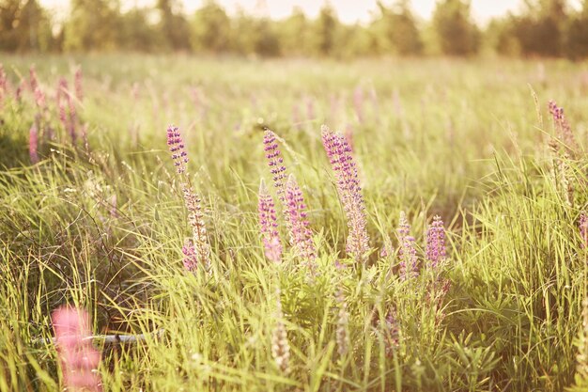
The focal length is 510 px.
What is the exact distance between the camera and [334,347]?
1900 millimetres

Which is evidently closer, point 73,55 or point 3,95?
point 3,95

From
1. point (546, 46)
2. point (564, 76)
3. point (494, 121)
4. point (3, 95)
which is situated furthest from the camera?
point (546, 46)

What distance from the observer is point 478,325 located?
214 cm

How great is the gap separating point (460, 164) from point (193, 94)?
2.71 metres

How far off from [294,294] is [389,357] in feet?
1.39

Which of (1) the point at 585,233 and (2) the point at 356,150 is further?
(2) the point at 356,150

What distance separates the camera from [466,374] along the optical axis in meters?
1.87

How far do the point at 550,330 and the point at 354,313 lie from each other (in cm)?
76

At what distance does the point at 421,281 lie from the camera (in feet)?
7.29

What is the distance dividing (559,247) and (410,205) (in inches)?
45.8

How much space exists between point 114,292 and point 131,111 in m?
3.91

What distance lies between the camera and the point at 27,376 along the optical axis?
6.42ft

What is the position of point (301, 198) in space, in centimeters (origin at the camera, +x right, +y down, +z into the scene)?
(3, 1, 189)

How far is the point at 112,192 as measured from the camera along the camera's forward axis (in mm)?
3049

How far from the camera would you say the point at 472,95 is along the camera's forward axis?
8906 mm

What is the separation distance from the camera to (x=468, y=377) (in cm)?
182

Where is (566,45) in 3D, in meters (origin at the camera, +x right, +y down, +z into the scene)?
(16.20, -8.92, 29.98)

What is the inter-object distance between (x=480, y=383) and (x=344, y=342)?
0.57m

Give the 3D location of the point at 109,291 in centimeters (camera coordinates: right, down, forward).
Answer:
(-91, 47, 250)

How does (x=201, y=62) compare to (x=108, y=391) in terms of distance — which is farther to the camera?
(x=201, y=62)

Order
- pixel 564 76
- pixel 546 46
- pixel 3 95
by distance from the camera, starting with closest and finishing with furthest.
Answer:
pixel 3 95 → pixel 564 76 → pixel 546 46

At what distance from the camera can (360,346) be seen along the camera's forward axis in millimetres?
1928
